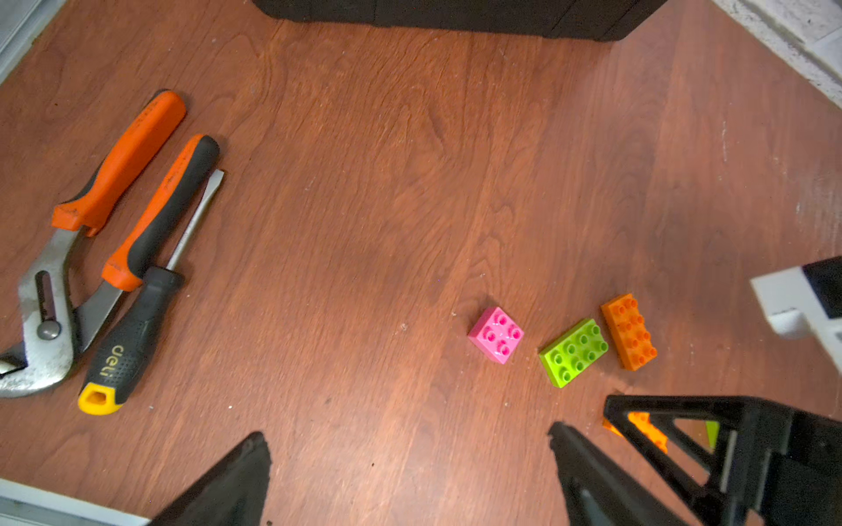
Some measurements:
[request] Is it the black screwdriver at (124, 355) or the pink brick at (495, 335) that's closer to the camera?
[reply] Looks like the black screwdriver.
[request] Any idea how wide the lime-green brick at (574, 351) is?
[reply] Best guess: 3.8 centimeters.
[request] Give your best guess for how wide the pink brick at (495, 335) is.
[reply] About 3.8 centimeters.
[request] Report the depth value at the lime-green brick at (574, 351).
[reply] I'd say 27.7 centimeters.
